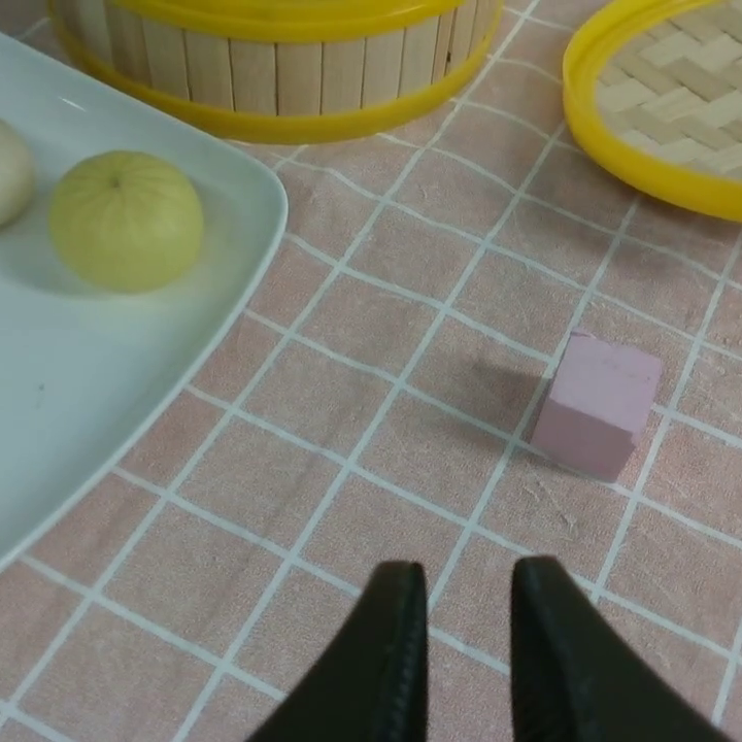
Does the pink-purple cube @ (594, 415) have a width smaller than 2cm? True or false?
Answer:
false
Across the image, toward the basket @ (281, 70), which way does the pink-purple cube @ (594, 415) need to go? Left or right?
Answer:
left
Does the pink-purple cube @ (594, 415) need to move down or up in the image so that it reaches the basket @ (281, 70)?
Answer:
up
